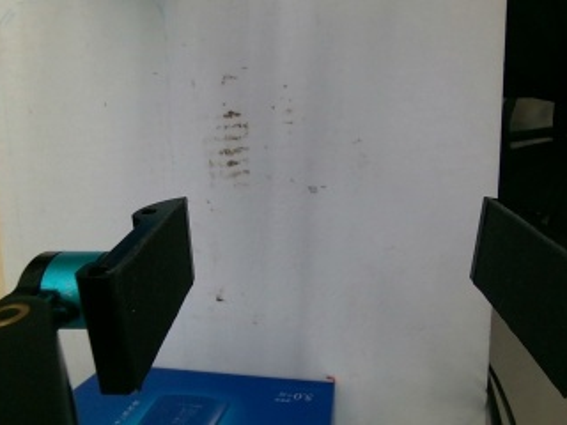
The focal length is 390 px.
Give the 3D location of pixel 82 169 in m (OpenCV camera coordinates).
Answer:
(-0.203, -0.044, 0.397)

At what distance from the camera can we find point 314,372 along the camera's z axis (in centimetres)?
37.9

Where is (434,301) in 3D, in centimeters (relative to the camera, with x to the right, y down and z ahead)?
(14.0, 8.3, 35.0)

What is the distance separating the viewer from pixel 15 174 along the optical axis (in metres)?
0.411

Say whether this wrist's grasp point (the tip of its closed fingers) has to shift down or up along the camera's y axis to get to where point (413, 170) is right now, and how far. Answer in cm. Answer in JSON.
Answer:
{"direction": "up", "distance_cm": 3.9}

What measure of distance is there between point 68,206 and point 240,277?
19.4 cm

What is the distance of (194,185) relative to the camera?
14.85 inches

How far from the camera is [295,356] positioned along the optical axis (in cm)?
38.0

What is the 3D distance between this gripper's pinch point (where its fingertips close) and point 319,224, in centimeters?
25.0

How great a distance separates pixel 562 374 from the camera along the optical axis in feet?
0.232

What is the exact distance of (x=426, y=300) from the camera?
0.351m

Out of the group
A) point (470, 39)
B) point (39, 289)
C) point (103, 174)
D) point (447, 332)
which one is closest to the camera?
point (39, 289)

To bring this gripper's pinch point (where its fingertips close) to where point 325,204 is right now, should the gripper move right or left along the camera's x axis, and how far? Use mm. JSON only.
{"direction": "right", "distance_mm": 24}

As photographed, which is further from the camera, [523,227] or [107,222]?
[107,222]

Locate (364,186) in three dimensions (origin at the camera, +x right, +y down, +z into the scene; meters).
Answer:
(0.074, -0.023, 0.348)

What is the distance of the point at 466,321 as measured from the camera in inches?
13.66

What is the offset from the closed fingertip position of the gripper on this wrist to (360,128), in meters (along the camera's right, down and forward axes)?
(0.055, -0.077, 0.231)

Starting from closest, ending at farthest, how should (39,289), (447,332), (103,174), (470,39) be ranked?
(39,289) < (470,39) < (447,332) < (103,174)

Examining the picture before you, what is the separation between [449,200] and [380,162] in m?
0.071

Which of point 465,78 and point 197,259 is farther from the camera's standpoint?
point 197,259

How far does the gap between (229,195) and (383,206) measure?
5.72 inches

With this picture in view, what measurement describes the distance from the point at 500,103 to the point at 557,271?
0.299 metres

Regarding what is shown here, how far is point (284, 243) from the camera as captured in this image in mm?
368

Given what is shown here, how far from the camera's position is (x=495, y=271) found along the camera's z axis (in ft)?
0.306

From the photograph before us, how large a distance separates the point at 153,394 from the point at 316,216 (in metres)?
0.223

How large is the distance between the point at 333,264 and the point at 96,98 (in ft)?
0.928
